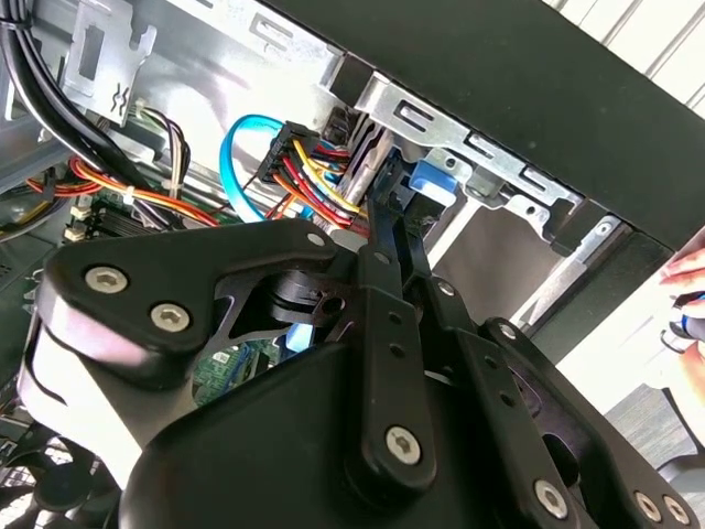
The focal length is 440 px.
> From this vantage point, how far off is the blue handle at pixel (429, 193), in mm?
153 mm
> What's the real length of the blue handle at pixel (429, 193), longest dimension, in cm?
1.7 cm
